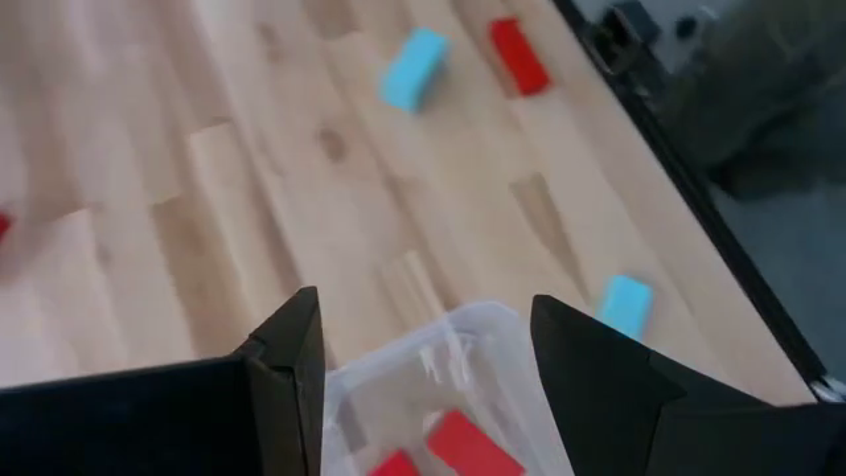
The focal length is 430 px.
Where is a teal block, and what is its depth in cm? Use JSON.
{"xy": [413, 70], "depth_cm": 34.8}
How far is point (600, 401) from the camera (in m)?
0.075
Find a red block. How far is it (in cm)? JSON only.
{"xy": [512, 45], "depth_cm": 38.1}
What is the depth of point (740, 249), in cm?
35.3
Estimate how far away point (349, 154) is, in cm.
35.5
